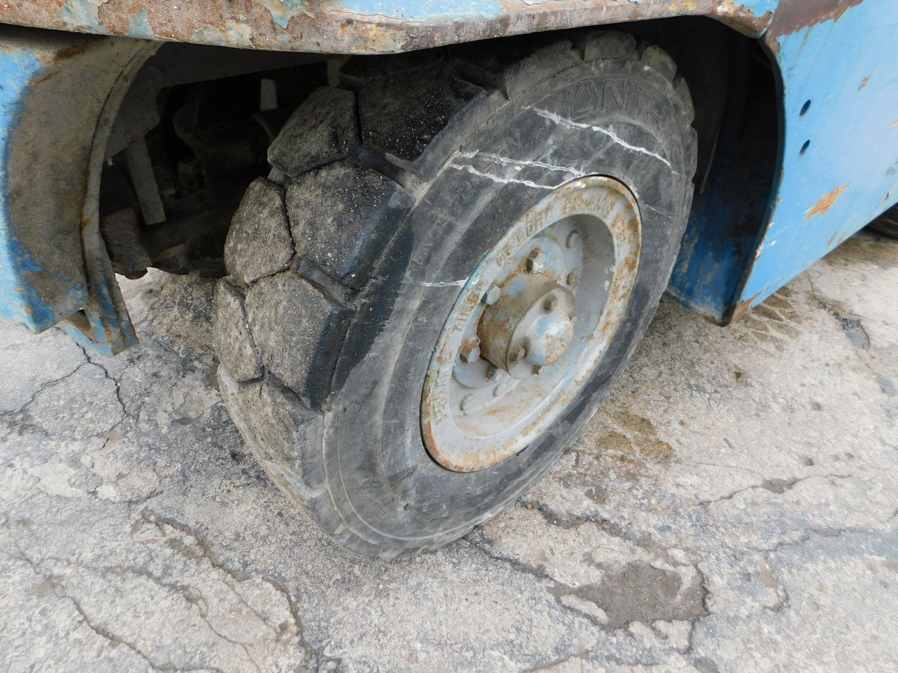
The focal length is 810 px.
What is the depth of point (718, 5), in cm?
82.7
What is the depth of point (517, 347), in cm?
109.5
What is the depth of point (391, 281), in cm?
85.1
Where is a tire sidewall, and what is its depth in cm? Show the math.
Position in the image: (448, 254)
Endpoints: (351, 527), (639, 64)
Size in the image = √((639 - 351)² + (527 - 64)²) = 545 px
Actual size ≈ 64.0 cm
Distance = focal length × actual size / size in the image = 810 × 64.0 / 545 = 95.1 cm
